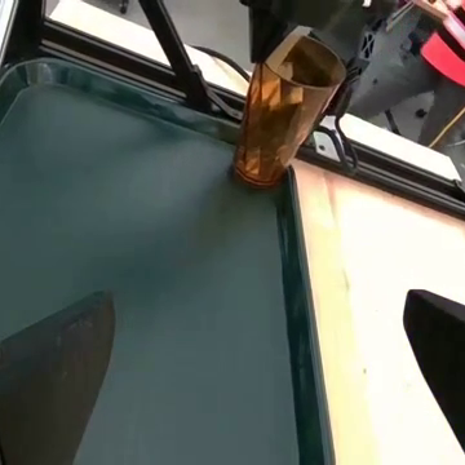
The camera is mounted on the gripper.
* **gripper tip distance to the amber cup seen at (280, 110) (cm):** 34.4
